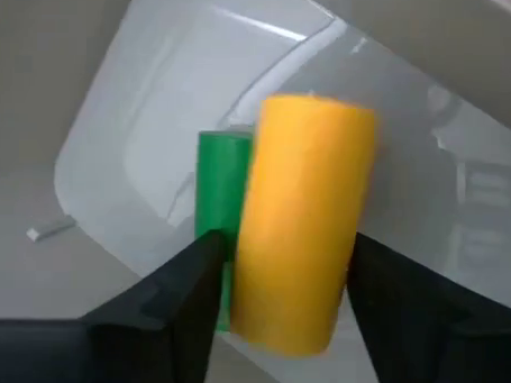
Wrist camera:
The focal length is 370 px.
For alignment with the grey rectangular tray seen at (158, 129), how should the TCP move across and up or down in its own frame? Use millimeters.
Left by 44 mm, then up by 30 mm

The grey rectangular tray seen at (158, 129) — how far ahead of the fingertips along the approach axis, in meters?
0.036 m

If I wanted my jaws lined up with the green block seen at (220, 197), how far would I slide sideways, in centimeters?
Left by 1.9 cm

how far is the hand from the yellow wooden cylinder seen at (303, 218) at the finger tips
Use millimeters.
27 mm

